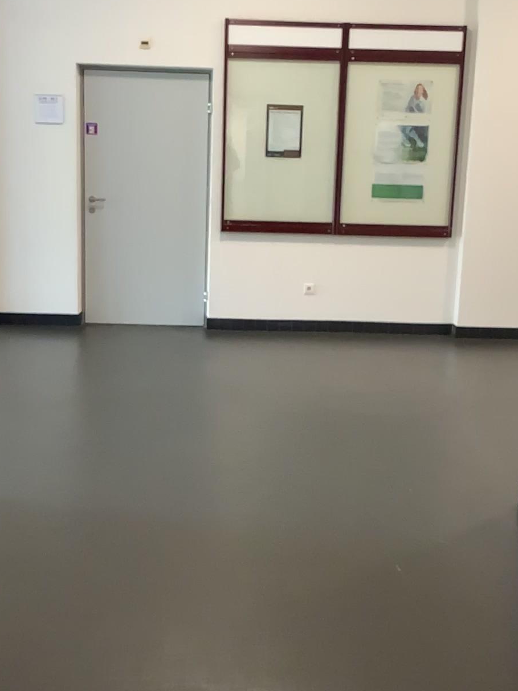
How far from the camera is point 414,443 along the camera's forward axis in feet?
15.1

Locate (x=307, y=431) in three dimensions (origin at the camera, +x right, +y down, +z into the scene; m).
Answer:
(0.25, 0.44, 4.72)

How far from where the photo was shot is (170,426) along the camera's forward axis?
4.70 m

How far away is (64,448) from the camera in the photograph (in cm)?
434

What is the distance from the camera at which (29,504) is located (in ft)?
12.1

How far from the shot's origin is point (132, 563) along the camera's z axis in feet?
10.6

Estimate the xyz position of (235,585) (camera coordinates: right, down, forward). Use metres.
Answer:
(-0.08, 0.80, 3.10)

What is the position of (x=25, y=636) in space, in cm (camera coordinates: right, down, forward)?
(-69, 86, 274)

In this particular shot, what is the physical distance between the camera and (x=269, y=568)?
10.6ft

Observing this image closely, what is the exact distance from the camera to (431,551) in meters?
3.43

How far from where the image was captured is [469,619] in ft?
9.66

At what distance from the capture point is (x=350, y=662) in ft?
8.78
